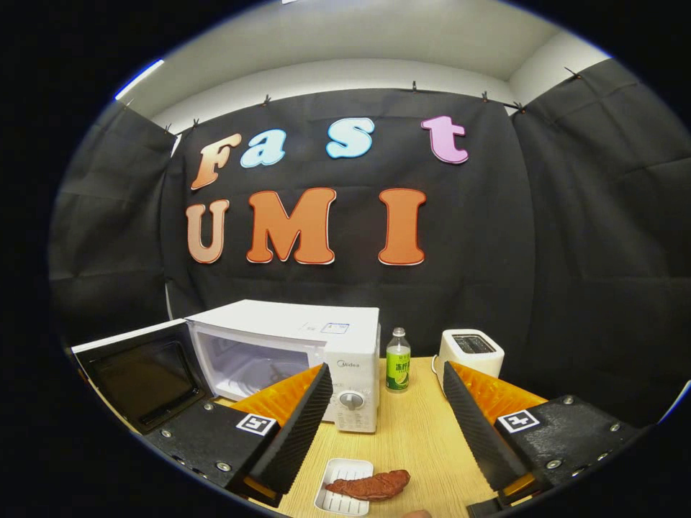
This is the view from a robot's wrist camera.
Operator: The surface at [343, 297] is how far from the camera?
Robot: 794 mm
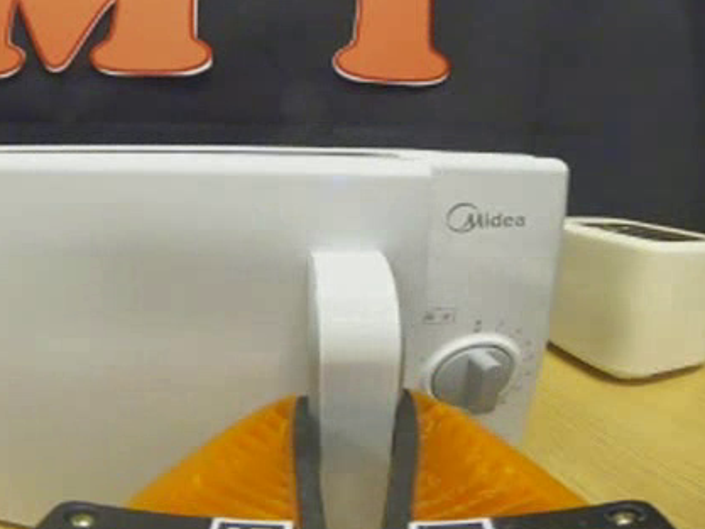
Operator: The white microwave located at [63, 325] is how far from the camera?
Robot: 140 mm
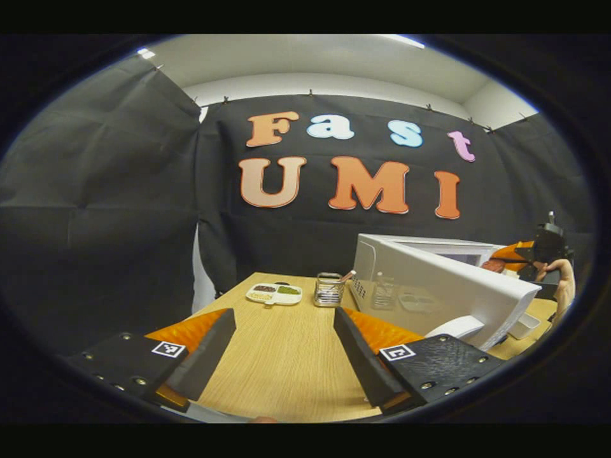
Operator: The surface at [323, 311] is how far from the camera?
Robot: 513 mm
